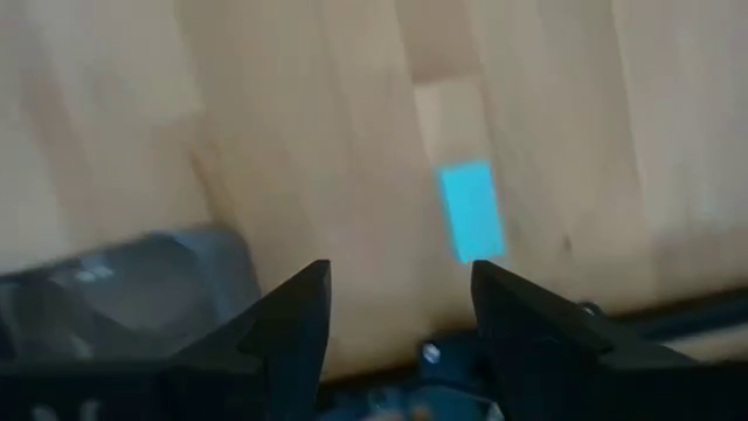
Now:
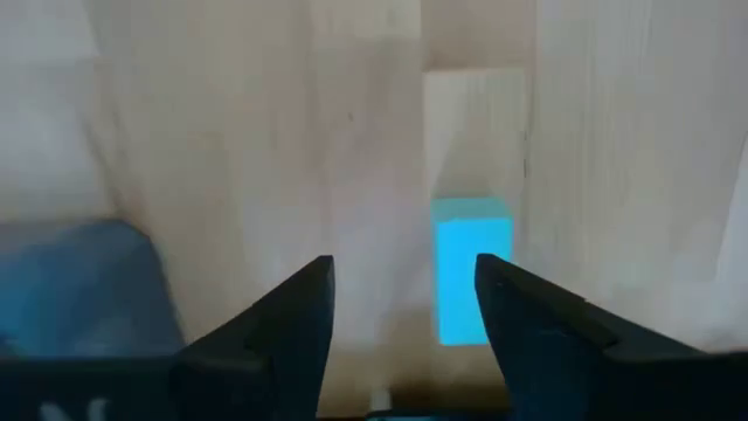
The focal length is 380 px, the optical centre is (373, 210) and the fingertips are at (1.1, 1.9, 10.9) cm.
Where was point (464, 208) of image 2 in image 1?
[456, 166]
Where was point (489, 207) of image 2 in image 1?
[472, 163]
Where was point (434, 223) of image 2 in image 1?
[438, 179]
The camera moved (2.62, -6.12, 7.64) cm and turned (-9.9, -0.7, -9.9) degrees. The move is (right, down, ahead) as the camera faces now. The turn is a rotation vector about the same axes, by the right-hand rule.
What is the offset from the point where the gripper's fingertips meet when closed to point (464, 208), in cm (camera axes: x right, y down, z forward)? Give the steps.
Same point in image 1: (456, 166)
Lens distortion: small
With the camera's turn undone = (456, 166) rotated by (9.9, 0.7, 9.9) degrees = (476, 114)
Parallax in y = 114 − 208 = -94 px
Pixels from centre = 114 − 210 = -96 px
Depth = (focal length × move down − pixels from centre × move ahead) / parallax = (380 × (-6.12) − (-96) × 7.64) / (-94) = (-2325.6 − (-733.44)) / (-94) = -1592.16 / (-94) = 16.9 cm
Right of the camera = (x − centre x) × depth / focal length = (464 − 373) × 16.9 / 380 = 4.0 cm
Down from the camera = (y − centre y) × depth / focal length = (208 − 210) × 16.9 / 380 = -0.1 cm
Offset = (right, down, depth) − fingertips = (4.0, -0.1, 16.9) − (1.1, 1.9, 10.9) = (2.9, -2.0, 6.0) cm
Between the fingers? no
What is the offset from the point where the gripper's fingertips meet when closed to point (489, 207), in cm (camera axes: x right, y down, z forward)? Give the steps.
Same point in image 1: (472, 163)
Lens distortion: small
With the camera's turn undone = (472, 163) rotated by (9.9, 0.7, 9.9) degrees = (493, 113)
Parallax in y = 113 − 207 = -94 px
Pixels from centre = 113 − 210 = -97 px
Depth = (focal length × move down − pixels from centre × move ahead) / parallax = (380 × (-6.12) − (-97) × 7.64) / (-94) = (-2325.6 − (-741.08)) / (-94) = -1584.52 / (-94) = 16.9 cm
Right of the camera = (x − centre x) × depth / focal length = (489 − 373) × 16.9 / 380 = 5.2 cm
Down from the camera = (y − centre y) × depth / focal length = (207 − 210) × 16.9 / 380 = -0.1 cm
Offset = (right, down, depth) − fingertips = (5.2, -0.1, 16.9) − (1.1, 1.9, 10.9) = (4.1, -2.0, 6.0) cm
Between the fingers? no
